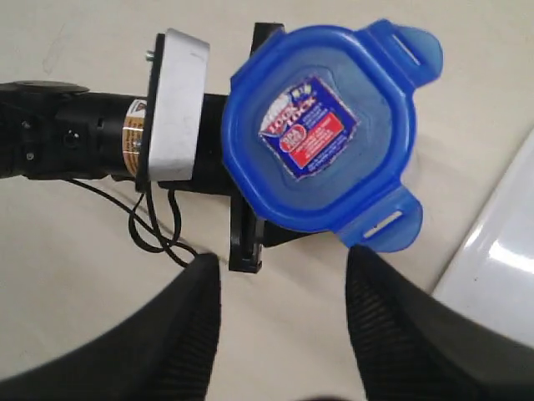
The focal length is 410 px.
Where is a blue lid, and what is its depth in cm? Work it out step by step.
Pixel: (319, 117)
Endpoints: (314, 231), (340, 28)
Apparent size = √((340 - 314)² + (231 - 28)²) = 205 px
True size ≈ 9.2 cm
Depth = focal length × true size / apparent size = 410 × 9.2 / 205 = 18.4 cm
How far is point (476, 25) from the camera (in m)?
0.340
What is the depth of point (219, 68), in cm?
40.8
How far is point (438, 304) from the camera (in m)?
0.084
